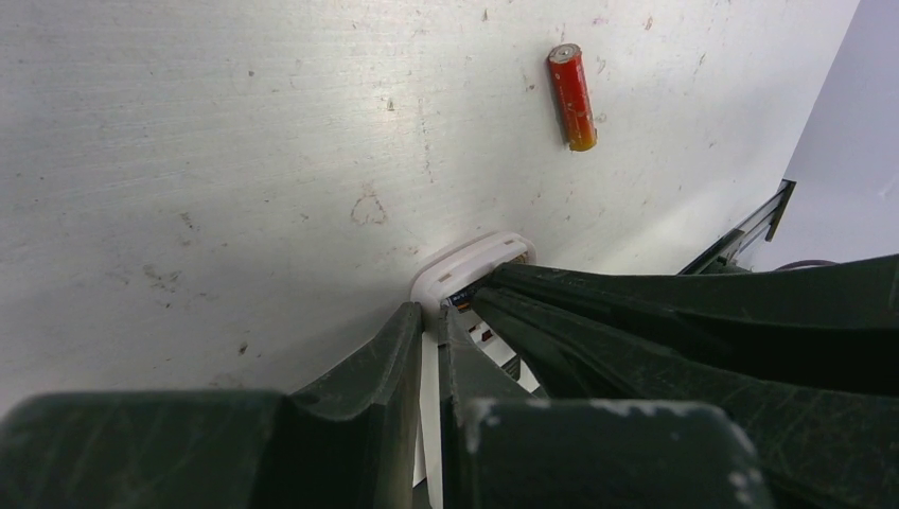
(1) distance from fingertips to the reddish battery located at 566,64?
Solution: Approx. 0.094 m.
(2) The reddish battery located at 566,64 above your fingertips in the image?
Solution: Yes.
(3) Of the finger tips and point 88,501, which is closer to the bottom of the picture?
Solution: Point 88,501.
